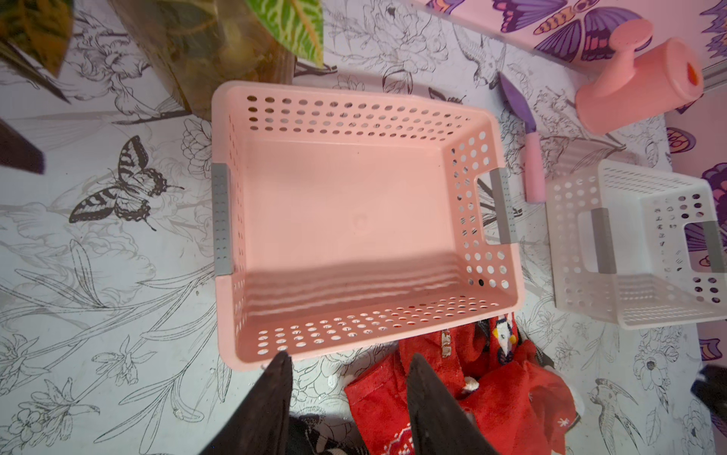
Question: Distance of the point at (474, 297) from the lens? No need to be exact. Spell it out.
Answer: Thirty-one centimetres.

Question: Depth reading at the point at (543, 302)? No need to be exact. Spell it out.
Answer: Thirty-nine centimetres.

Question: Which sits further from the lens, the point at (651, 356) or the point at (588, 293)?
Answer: The point at (651, 356).

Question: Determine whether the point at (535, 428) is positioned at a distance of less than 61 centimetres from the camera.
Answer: Yep.

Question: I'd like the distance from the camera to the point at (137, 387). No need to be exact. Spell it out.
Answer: Twenty-three centimetres.

